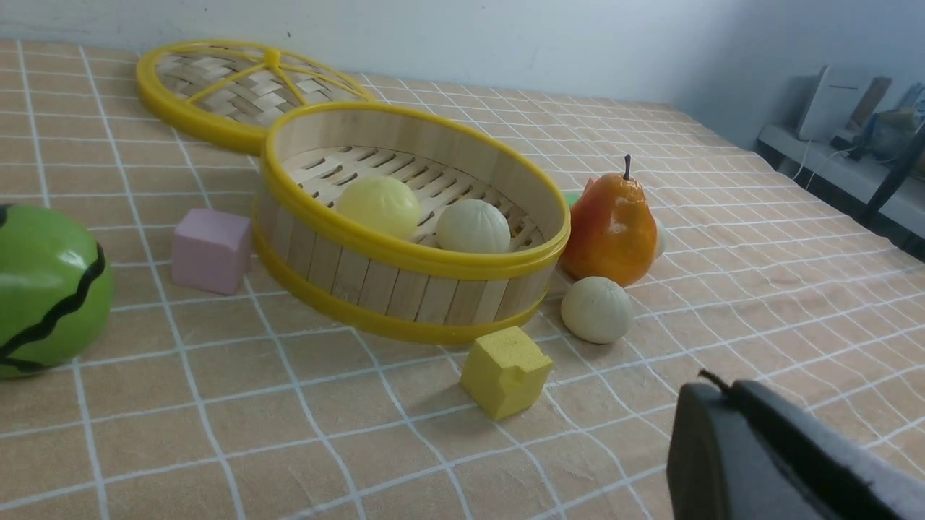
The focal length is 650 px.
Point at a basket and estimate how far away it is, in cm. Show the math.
Position in the image: (419, 293)
Endpoints: (263, 179), (552, 272)
Apparent size = √((552 - 263)² + (272 - 179)²) = 304 px
Physical size ≈ 19.3 cm
Distance from the camera = focal length · physical size / apparent size = 650 · 19.3 / 304 = 41.3 cm
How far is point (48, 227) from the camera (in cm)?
27.8
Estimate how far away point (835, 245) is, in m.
0.790
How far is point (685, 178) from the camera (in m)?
0.837
